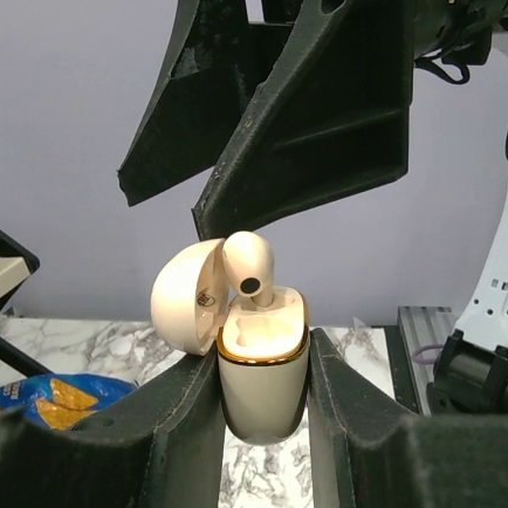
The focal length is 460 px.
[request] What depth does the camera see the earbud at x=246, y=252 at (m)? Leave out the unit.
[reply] 0.125
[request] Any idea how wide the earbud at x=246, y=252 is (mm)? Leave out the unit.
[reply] 13
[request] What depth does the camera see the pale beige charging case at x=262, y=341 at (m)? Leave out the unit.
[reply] 0.111
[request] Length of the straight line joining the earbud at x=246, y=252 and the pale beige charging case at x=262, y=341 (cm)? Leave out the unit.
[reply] 2.7
